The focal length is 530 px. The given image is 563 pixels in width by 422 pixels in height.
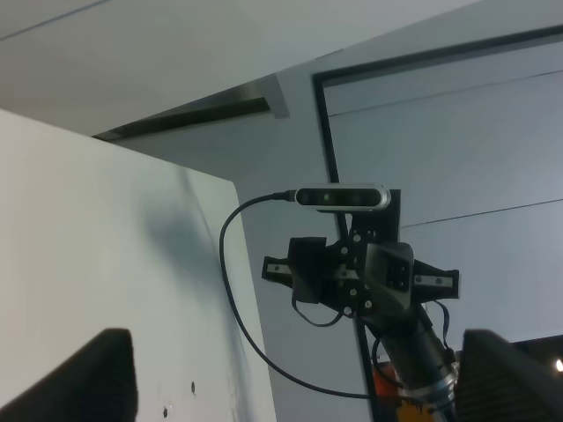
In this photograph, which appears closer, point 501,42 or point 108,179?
point 108,179

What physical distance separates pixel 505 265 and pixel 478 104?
41.7cm

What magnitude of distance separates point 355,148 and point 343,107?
0.382 ft

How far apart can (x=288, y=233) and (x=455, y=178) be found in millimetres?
454

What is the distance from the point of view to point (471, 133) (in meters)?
1.391

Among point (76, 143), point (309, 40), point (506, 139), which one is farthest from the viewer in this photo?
point (506, 139)

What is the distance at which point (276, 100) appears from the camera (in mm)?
1342

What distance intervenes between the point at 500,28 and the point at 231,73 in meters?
0.901

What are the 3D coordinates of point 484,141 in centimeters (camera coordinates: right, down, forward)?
(52.0, -17.9, 138.6)

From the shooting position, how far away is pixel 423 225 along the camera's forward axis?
1.391 m

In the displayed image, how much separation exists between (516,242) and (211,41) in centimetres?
100.2

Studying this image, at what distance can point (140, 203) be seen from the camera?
17.28 inches

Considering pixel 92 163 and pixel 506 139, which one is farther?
pixel 506 139

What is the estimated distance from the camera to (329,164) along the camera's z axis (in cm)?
143.1

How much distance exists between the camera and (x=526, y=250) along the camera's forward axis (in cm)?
135.5

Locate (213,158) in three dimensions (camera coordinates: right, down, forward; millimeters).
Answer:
(-188, -147, 1485)

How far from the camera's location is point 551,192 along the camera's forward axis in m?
1.359

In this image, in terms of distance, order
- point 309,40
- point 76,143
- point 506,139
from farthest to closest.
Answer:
point 506,139, point 309,40, point 76,143

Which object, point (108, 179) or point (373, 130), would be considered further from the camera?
point (373, 130)

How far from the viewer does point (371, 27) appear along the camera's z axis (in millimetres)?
728

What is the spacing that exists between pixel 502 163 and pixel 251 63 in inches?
34.16

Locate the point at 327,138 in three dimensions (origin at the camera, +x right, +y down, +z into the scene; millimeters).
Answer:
(123, -194, 1433)

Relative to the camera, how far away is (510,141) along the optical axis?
1.377 meters
